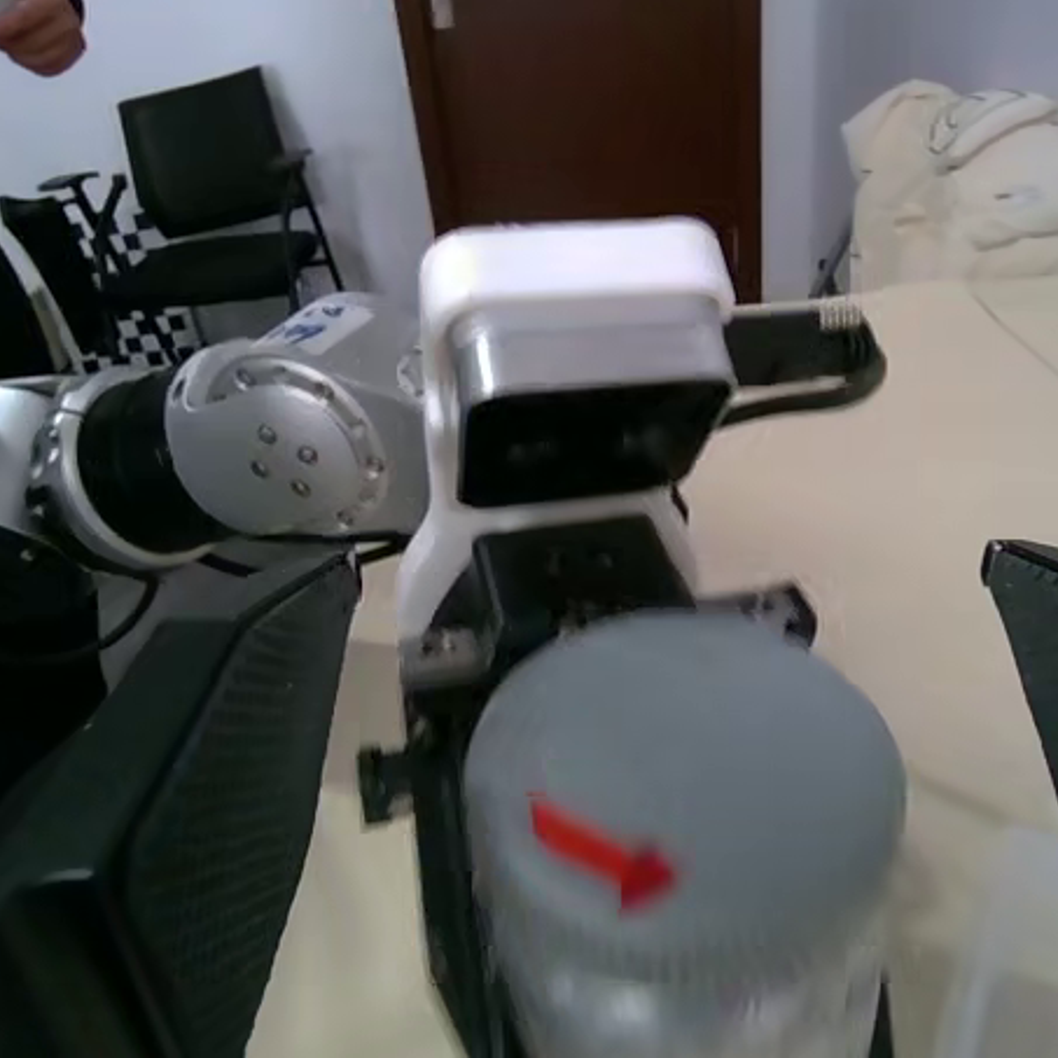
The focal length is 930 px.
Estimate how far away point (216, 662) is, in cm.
7.0
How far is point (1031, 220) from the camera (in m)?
1.01
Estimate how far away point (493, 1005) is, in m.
0.11
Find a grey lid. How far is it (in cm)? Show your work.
Position in the image: (697, 736)
Edges: (465, 795), (905, 795)
Size in the image = 905 - 465 = 440 px
True size ≈ 4.5 cm
Depth = focal length × true size / size in the image = 930 × 4.5 / 440 = 9.5 cm
